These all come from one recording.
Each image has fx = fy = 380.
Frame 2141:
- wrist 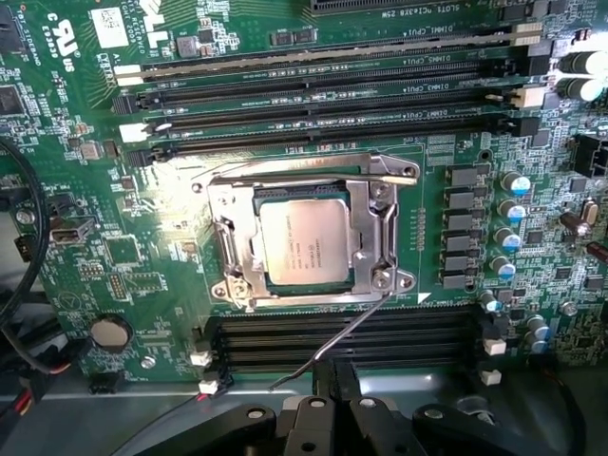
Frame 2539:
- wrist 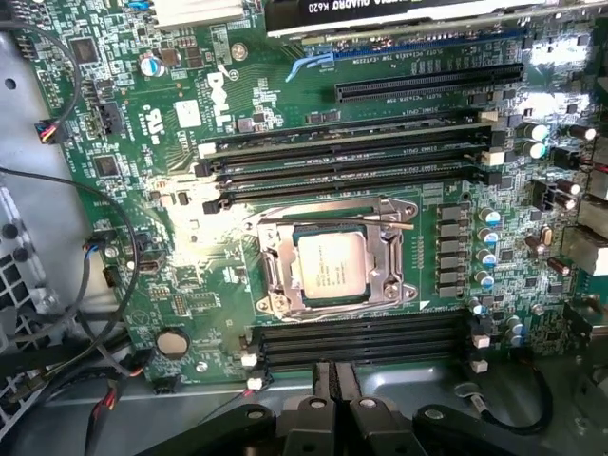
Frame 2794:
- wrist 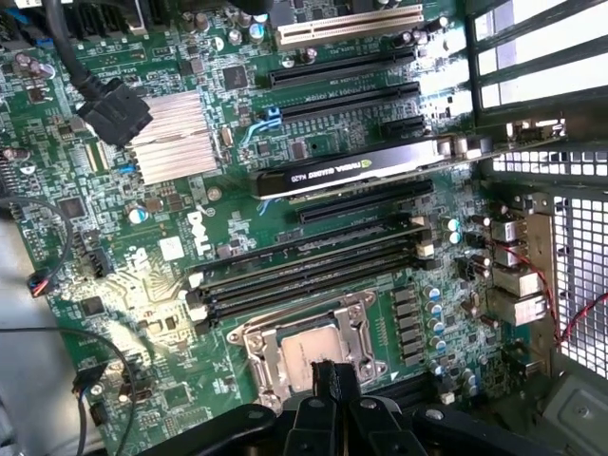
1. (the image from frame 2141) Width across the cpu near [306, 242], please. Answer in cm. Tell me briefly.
Around 3.9cm across.
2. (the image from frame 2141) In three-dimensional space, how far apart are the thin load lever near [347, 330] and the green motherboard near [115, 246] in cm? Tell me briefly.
That's roughly 12.5cm.
